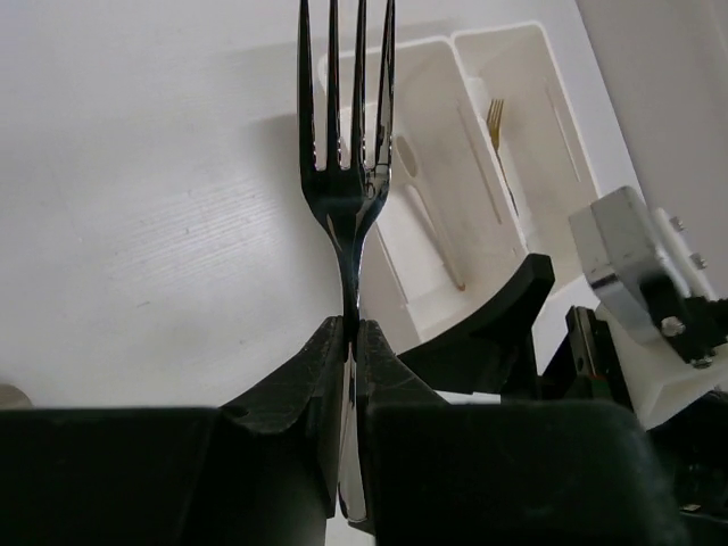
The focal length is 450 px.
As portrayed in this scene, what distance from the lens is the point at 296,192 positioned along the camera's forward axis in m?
0.411

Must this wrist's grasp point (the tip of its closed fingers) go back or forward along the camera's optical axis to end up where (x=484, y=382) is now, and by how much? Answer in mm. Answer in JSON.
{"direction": "forward", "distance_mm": 110}

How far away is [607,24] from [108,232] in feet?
2.319

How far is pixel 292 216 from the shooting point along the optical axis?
40.7 centimetres

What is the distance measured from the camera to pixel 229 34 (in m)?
0.395

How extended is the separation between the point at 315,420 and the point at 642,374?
0.448 ft

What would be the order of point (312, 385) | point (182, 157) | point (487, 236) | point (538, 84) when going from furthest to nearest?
point (538, 84) > point (487, 236) > point (182, 157) > point (312, 385)

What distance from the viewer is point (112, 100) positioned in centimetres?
34.5

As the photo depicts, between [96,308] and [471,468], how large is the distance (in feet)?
1.184

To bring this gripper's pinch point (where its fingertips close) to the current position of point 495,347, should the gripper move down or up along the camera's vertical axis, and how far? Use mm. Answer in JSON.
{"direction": "down", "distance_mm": 20}

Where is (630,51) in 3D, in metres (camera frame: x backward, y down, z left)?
(-0.628, -0.325, -0.376)

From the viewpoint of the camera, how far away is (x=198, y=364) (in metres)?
0.356

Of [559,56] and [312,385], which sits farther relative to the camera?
[559,56]

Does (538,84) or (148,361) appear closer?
(148,361)

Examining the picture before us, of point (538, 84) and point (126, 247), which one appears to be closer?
point (126, 247)

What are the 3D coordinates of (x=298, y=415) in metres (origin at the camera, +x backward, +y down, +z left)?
(-0.069, 0.021, 0.011)

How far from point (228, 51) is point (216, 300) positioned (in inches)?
8.73

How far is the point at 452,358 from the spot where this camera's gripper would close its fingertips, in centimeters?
11.5

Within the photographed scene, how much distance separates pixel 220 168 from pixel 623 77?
1.988 ft

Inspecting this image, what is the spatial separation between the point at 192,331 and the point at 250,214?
0.111 m

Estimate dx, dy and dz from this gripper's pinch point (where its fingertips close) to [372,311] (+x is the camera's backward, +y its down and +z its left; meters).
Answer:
(-0.269, 0.013, -0.011)

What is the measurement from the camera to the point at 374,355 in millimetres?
106

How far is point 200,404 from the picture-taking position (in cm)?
35.3

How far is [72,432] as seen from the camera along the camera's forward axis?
33 millimetres

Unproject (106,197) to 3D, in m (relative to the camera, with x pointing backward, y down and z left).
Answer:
(-0.336, -0.063, 0.199)

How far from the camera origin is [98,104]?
0.340 metres

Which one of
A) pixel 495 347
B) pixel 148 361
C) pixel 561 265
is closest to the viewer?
pixel 495 347
